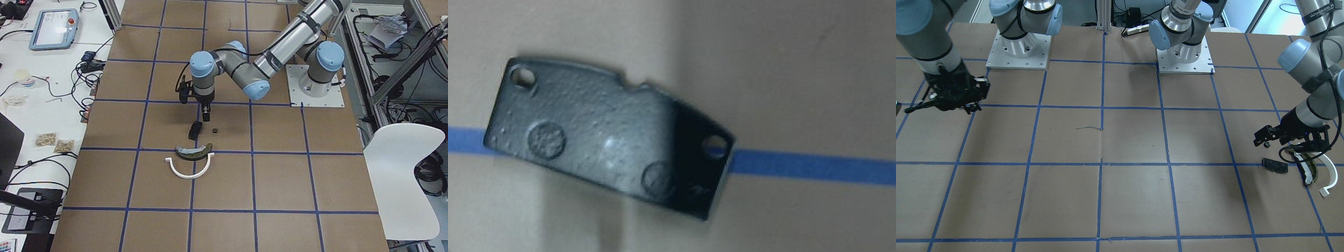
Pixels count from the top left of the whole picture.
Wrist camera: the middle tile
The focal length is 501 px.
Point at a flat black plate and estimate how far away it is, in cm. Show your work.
Position in the image: (610, 136)
Edges: (498, 92), (727, 168)
Apparent size = √((727 - 498)² + (168 - 92)²) = 241 px
Physical size ≈ 8.9 cm
Distance from the camera = focal length × physical size / apparent size = 501 × 8.9 / 241 = 18.5 cm
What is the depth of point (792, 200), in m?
0.20
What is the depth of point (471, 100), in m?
0.19
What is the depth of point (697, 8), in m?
0.19
